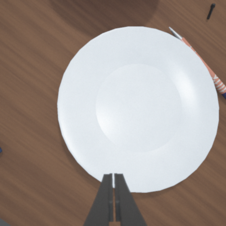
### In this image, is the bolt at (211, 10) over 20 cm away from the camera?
Yes.

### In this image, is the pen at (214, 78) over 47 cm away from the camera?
No.

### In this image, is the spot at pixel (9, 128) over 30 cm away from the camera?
No.

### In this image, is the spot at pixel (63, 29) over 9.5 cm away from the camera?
Yes.

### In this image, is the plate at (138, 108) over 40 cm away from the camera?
No.

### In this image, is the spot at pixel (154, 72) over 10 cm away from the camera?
Yes.

